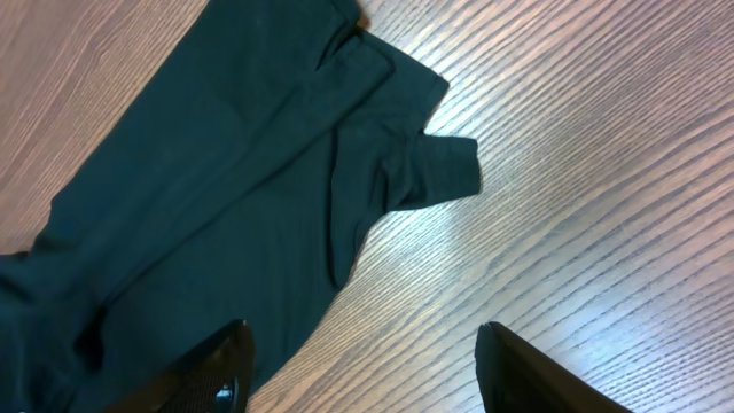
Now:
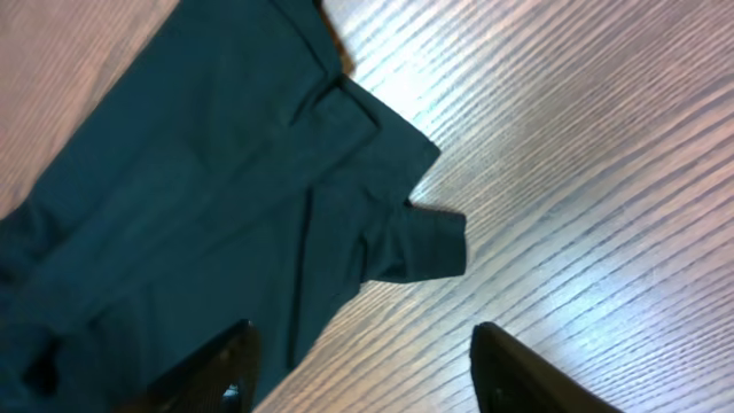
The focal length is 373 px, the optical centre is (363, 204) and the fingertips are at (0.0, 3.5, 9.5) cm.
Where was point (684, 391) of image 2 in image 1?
[685, 402]
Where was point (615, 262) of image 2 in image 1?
[616, 275]
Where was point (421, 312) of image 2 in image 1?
[439, 319]
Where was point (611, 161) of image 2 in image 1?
[609, 185]
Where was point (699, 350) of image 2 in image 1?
[697, 361]
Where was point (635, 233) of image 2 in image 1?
[633, 250]
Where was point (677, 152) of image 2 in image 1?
[667, 178]
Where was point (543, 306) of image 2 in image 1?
[550, 316]
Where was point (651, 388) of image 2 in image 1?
[655, 397]
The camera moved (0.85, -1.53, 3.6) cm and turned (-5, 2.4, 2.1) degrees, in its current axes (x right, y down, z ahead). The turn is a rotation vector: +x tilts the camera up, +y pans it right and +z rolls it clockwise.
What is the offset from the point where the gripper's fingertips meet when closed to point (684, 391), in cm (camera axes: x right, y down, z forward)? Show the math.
Same point in image 1: (685, 402)
Lens distortion: small
Without the rotation = (685, 402) rotated by (5, -2.4, -2.1) degrees = (653, 346)
Disparity in y = 346 - 391 = -45 px
Pixels from centre = 346 - 204 = 142 px
Depth = (focal length × move down - pixels from centre × move ahead) / disparity = (373 × (-1.53) - 142 × 3.6) / (-45) = (-570.69 - 511.2) / (-45) = -1081.89 / (-45) = 24.0 cm
Right of the camera ≈ 20.8 cm
Down from the camera ≈ 12.1 cm
From the fingertips = (right, down, depth) - fingertips = (20.8, 12.1, 24.0) - (0.0, 3.5, 9.5) = (20.8, 8.6, 14.5) cm
Between the fingers? no
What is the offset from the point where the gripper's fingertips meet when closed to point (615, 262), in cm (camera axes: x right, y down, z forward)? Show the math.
Same point in image 1: (616, 275)
Lens distortion: small
Without the rotation = (616, 275) rotated by (5, -2.4, -2.1) degrees = (593, 232)
Disparity in y = 232 - 262 = -30 px
Pixels from centre = 232 - 204 = 28 px
Depth = (focal length × move down - pixels from centre × move ahead) / disparity = (373 × (-1.53) - 28 × 3.6) / (-30) = (-570.69 - 100.8) / (-30) = -671.49 / (-30) = 22.4 cm
Right of the camera ≈ 15.3 cm
Down from the camera ≈ 3.5 cm
From the fingertips = (right, down, depth) - fingertips = (15.3, 3.5, 22.4) - (0.0, 3.5, 9.5) = (15.3, 0.0, 12.9) cm
Between the fingers? no
